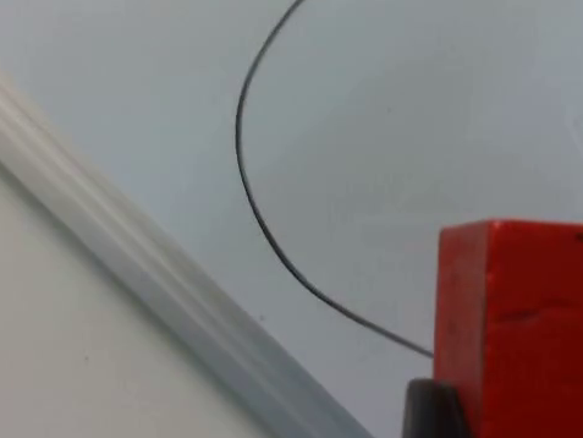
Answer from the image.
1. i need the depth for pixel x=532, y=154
189 mm.
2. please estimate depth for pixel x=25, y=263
202 mm.
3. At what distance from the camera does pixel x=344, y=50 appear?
195 mm.
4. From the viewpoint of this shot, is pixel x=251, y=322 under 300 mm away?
Yes.
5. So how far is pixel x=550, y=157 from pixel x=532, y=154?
5 mm.
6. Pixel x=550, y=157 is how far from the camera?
188 mm.
